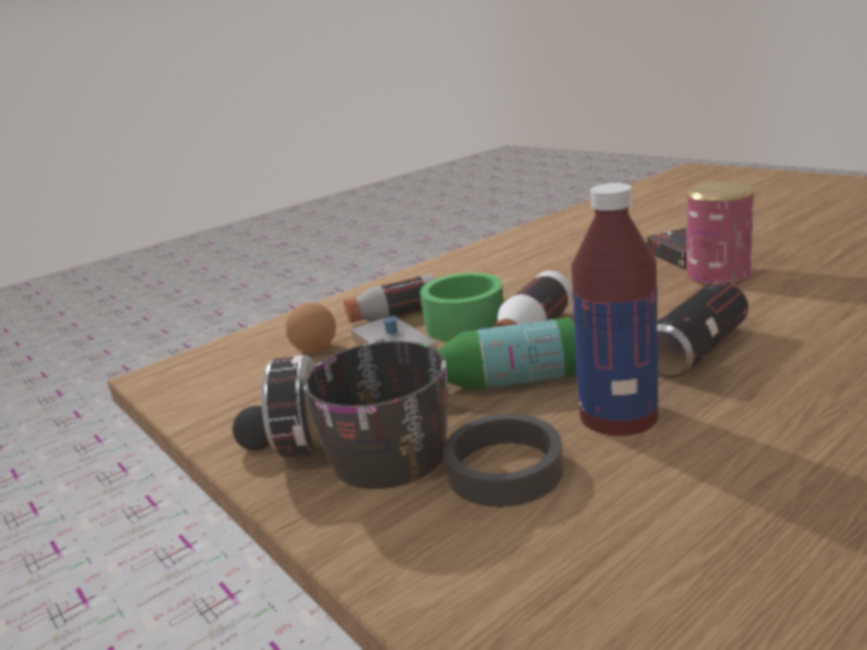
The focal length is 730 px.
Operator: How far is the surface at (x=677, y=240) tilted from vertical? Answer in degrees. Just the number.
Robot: 89
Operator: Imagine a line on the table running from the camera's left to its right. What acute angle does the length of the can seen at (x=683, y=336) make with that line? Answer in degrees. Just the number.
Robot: 47
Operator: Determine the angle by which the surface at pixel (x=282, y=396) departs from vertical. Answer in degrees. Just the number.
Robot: 40
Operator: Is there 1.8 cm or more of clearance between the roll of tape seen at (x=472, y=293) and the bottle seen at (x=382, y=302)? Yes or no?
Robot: No
